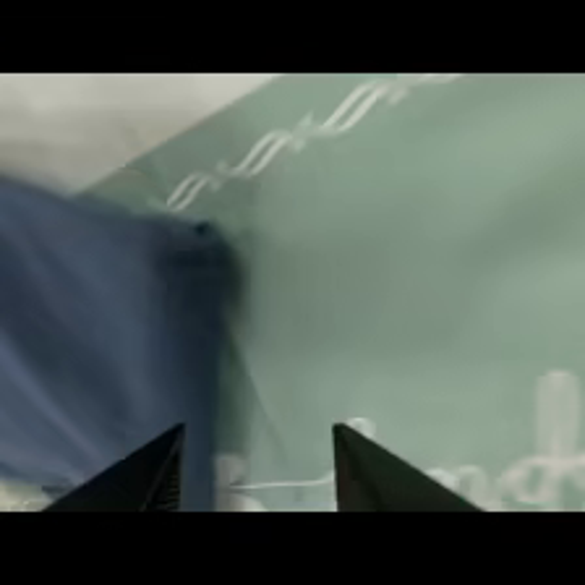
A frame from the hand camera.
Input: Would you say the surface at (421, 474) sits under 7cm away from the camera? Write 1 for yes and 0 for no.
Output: 0
